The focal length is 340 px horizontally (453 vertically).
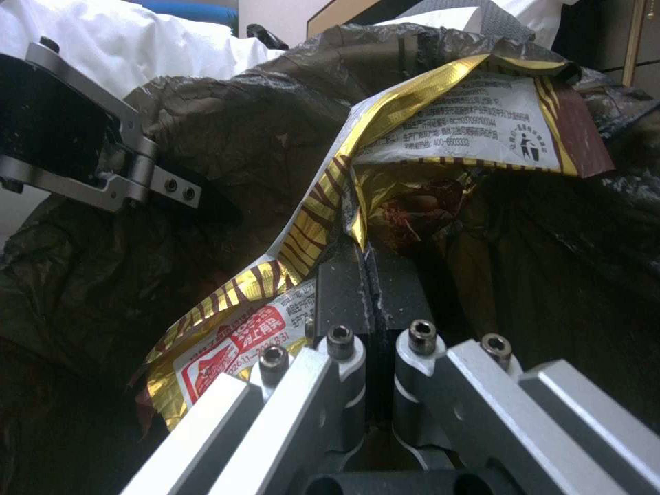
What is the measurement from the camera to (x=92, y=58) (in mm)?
380

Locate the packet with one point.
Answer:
(385, 179)

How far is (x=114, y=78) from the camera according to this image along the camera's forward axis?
1.266 feet

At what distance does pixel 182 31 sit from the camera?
0.43 m
